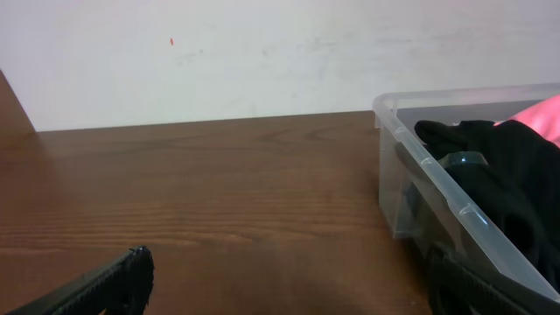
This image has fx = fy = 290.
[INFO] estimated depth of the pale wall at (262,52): 54.6 cm
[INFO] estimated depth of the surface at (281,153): 48.4 cm
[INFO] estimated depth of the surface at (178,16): 51.7 cm
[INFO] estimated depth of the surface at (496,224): 14.7 cm
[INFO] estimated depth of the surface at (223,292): 26.8 cm
